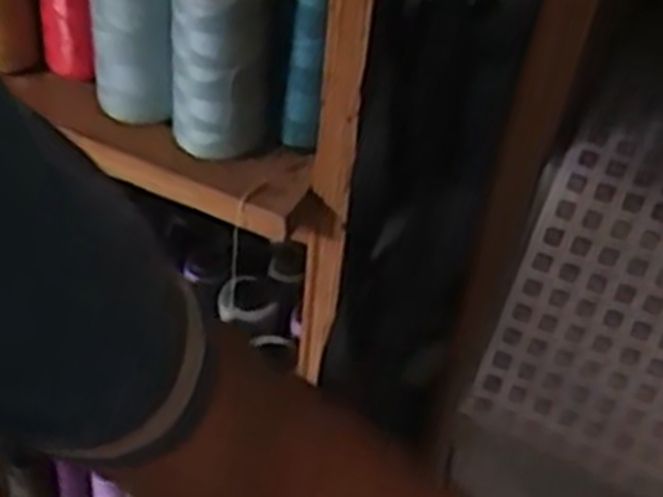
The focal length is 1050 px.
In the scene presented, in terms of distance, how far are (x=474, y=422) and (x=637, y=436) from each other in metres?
0.075

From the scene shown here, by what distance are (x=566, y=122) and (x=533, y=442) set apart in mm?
151

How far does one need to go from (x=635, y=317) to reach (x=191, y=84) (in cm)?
25.0

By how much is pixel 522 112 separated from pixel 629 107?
0.046 meters

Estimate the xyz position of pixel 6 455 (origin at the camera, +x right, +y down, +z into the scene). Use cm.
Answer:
(-32.2, 20.5, 100.9)

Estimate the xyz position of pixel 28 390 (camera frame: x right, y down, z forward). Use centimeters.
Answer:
(-7.7, 3.6, 26.2)

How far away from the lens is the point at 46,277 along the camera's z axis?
26.3cm

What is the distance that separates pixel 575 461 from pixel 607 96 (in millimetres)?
168

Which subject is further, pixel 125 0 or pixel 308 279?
pixel 308 279

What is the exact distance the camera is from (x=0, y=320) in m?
0.255

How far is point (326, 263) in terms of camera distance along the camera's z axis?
627mm

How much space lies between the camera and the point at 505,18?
0.474 metres

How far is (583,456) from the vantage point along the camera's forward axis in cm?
50.7

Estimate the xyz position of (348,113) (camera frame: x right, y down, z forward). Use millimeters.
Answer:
(8, -67, 541)

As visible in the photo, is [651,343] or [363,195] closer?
[651,343]

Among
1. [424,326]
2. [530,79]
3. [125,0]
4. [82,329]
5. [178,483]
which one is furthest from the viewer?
[424,326]

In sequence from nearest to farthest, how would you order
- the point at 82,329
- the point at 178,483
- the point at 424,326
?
the point at 82,329 → the point at 178,483 → the point at 424,326

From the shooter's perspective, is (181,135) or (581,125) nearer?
(581,125)

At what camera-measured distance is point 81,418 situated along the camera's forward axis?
26.9 centimetres

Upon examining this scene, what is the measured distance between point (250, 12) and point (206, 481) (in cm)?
29.6

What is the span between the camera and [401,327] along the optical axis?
63.6cm

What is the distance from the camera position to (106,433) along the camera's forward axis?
274mm

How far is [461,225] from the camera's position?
0.577 metres
